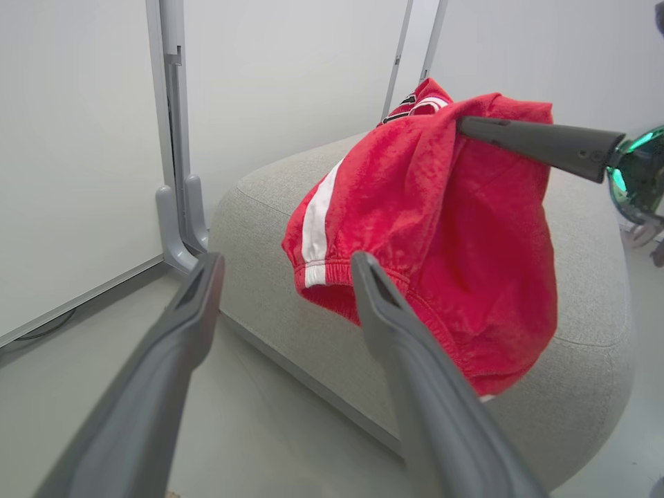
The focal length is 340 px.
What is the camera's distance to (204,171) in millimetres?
752

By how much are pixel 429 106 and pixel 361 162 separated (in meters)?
0.226

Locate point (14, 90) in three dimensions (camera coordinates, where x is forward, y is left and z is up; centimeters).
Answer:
(39.0, 42.3, 21.2)

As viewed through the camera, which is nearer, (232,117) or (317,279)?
(317,279)

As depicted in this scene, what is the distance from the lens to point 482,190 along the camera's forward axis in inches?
8.48

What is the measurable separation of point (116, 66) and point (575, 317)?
693 millimetres

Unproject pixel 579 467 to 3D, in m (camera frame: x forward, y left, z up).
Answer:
(0.343, -0.239, -0.211)

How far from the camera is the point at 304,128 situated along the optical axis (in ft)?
3.376

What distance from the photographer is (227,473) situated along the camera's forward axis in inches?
18.59

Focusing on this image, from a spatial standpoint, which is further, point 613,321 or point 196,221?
point 196,221

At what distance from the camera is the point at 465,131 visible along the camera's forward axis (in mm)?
207

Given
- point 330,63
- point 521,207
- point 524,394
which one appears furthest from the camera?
point 330,63

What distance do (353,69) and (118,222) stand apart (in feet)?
2.954

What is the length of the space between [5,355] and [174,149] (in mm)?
499

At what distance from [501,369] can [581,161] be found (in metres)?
0.133

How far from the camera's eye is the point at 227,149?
787 mm

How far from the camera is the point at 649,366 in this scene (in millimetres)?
783

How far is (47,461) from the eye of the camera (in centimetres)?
43.0

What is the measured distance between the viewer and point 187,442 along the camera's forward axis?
49.6 centimetres

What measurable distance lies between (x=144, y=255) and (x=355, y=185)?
628 millimetres

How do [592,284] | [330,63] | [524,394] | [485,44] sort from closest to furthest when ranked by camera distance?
1. [524,394]
2. [592,284]
3. [330,63]
4. [485,44]

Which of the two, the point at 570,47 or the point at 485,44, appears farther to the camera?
the point at 485,44

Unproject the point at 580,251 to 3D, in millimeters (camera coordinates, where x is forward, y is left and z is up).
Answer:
(417, -288, -3)
